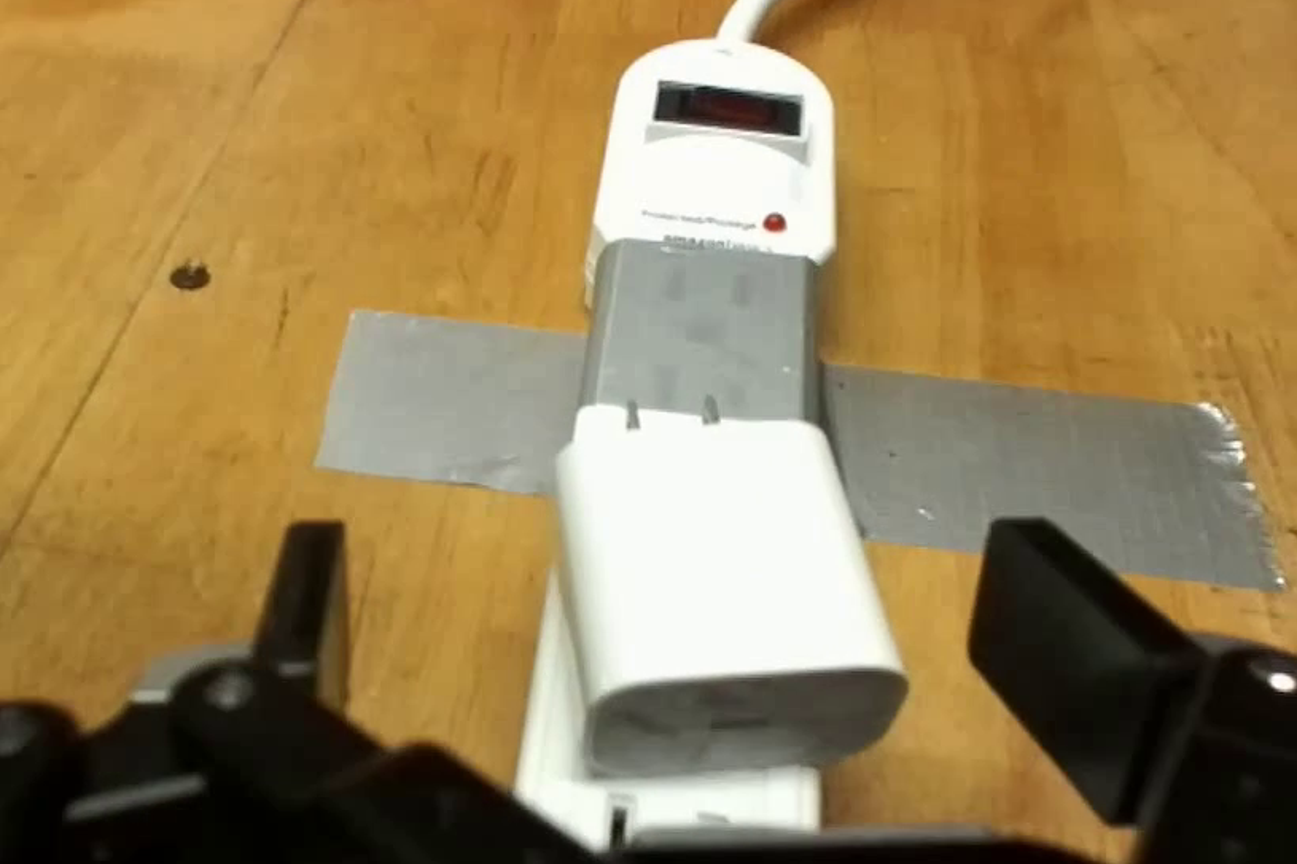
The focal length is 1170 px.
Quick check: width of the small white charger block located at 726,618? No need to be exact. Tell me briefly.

4 centimeters wide.

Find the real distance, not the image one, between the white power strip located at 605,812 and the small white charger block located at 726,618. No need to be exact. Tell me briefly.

~3 centimeters

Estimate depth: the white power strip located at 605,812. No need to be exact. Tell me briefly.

About 16 centimeters from the camera.

